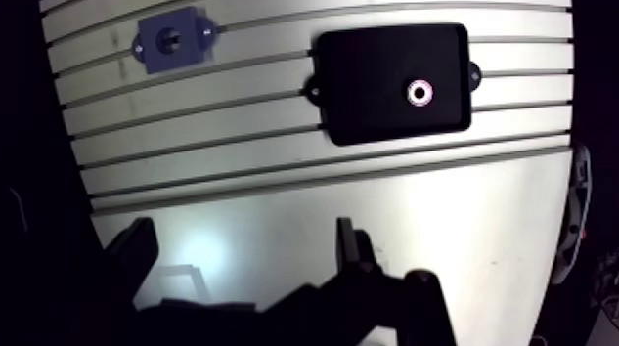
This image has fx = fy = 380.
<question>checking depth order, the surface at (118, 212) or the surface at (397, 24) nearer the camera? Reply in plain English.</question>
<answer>Closer: the surface at (397, 24)</answer>
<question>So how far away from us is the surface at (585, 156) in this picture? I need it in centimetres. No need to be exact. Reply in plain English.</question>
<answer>Depth: 51 centimetres.</answer>
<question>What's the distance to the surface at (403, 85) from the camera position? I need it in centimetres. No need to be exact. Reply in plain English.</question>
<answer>Estimated at 48 centimetres.</answer>
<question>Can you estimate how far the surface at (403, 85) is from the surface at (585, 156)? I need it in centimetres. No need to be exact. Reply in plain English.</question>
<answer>About 36 centimetres.</answer>
